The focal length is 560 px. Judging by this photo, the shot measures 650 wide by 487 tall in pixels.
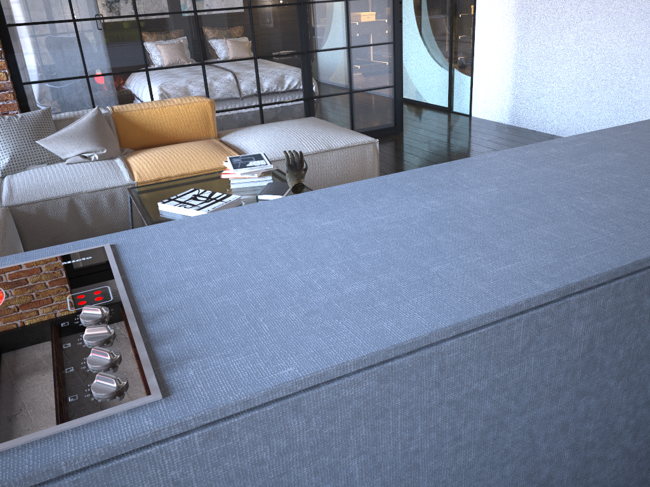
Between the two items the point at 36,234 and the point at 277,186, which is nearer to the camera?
the point at 277,186

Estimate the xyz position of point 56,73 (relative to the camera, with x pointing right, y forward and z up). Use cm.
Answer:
(-188, 394, 122)

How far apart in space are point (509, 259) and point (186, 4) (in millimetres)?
3960

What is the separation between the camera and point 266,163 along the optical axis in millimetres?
2749

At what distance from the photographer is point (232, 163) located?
280cm

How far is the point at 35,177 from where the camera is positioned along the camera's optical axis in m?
3.13

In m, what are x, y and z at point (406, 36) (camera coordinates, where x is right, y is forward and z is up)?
(0.94, 6.51, 2.44)

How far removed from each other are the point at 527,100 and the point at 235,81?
8.58ft

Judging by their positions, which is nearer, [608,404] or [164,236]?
[608,404]

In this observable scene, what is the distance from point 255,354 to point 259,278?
0.20 metres

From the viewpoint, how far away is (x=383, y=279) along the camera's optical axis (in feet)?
2.77

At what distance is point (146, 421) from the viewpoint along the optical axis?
589 millimetres

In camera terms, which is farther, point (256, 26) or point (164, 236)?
point (256, 26)

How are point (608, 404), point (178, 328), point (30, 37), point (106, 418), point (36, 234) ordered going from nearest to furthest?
point (106, 418) < point (178, 328) < point (608, 404) < point (36, 234) < point (30, 37)

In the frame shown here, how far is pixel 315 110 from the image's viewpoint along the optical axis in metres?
4.88

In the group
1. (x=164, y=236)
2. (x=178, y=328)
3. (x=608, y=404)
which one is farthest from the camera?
(x=164, y=236)

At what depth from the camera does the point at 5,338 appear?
75 cm

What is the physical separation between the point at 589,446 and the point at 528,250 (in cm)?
37

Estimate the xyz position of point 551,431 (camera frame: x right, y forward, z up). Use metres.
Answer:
(0.36, 0.90, -0.30)

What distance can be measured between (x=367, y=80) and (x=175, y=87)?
1.70 m

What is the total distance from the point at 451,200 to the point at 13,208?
8.39 feet

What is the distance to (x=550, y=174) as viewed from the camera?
1.25 meters

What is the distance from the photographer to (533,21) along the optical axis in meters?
4.82
